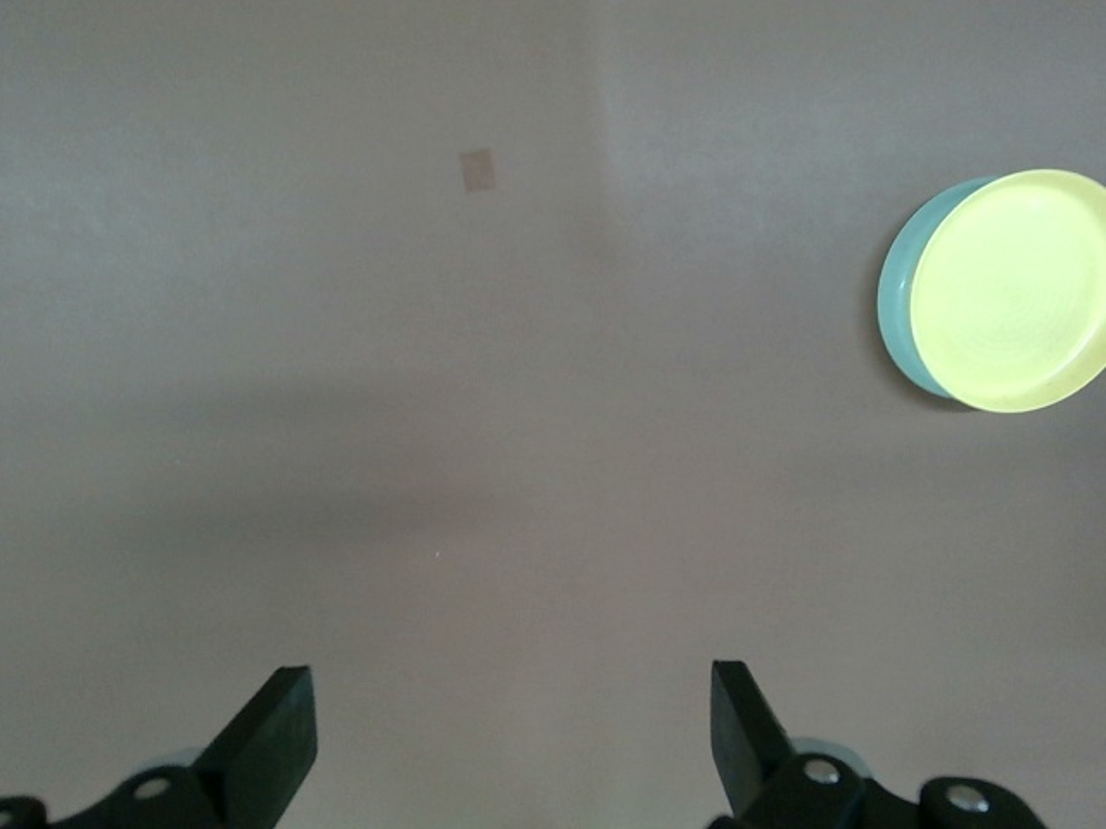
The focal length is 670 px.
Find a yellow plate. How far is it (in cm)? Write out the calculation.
Position in the image: (1017, 291)
Opposite edges: (1007, 177), (1007, 411)
Size in the image = 411 - 177 = 234 px
Actual size: about 18.2 cm
Depth = focal length * actual size / size in the image = 670 * 18.2 / 234 = 52.1 cm
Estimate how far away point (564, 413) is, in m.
0.554
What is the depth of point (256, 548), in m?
0.571
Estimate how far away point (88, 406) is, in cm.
53.9
